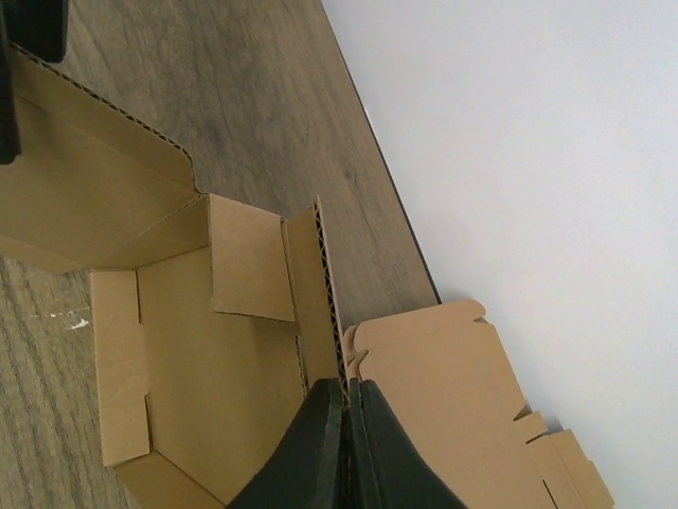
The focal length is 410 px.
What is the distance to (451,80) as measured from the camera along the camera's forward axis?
56.5 centimetres

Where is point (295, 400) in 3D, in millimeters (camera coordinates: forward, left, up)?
(127, 13, -45)

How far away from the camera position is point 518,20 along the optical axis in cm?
49.7

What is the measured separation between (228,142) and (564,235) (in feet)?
1.32

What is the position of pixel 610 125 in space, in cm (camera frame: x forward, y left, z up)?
(44.6, -29.8, 14.0)

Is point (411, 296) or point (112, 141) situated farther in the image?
point (411, 296)

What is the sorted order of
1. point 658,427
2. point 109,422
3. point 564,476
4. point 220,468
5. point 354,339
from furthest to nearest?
point 564,476 > point 658,427 > point 354,339 > point 109,422 > point 220,468

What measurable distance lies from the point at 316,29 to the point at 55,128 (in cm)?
61.8

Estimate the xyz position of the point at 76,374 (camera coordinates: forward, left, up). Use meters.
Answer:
(0.276, 0.176, -0.081)

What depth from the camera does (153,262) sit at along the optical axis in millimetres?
241

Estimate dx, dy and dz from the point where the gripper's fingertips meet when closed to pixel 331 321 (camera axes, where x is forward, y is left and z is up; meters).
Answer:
(0.008, 0.003, 0.018)

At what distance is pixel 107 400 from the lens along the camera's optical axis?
257 millimetres

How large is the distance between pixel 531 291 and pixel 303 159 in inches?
13.13

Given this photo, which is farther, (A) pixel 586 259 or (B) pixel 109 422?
(A) pixel 586 259

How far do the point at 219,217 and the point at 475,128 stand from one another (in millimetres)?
506

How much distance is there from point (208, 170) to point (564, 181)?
403 millimetres

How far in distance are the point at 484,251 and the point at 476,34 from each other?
0.28m

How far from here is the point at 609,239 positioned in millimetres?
460

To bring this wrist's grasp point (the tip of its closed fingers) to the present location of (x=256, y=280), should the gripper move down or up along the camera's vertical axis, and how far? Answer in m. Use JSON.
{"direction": "up", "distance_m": 0.027}

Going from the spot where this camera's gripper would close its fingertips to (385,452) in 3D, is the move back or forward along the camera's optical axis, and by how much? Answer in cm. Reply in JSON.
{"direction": "back", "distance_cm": 3.3}

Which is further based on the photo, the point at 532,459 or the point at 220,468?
the point at 532,459

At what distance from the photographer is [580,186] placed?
474mm

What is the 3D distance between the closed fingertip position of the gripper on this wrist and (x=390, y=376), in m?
0.35

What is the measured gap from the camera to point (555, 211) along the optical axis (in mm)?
496

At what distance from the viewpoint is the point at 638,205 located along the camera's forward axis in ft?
1.44

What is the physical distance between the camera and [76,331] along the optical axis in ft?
0.94

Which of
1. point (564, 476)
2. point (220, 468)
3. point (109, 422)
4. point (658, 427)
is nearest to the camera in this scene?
point (220, 468)
